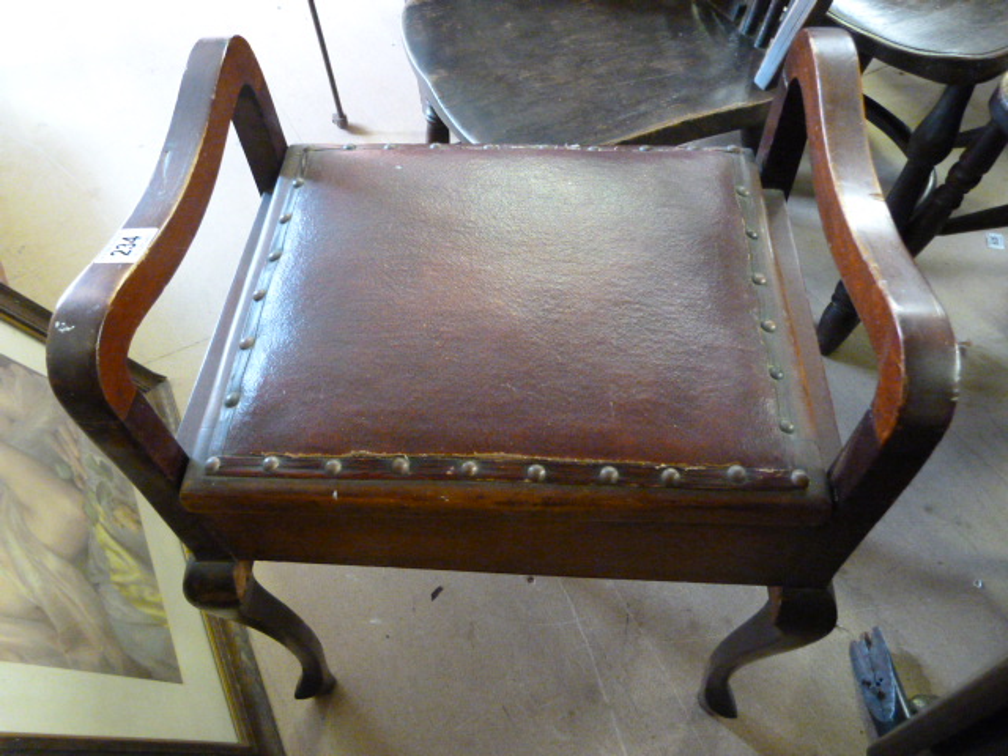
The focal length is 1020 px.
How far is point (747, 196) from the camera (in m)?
0.819
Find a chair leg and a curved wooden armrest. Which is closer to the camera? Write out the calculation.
Chair leg: pixel (901, 197), depth ≈ 109.5 cm
Curved wooden armrest: pixel (151, 268), depth ≈ 63.8 cm
Compare the depths: 63.8 < 109.5
Closer to the camera: curved wooden armrest
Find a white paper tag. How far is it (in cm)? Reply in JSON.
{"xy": [126, 246], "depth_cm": 63.6}
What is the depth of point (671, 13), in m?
1.076
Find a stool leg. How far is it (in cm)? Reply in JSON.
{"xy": [259, 615], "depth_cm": 78.2}
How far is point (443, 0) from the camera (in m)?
1.060
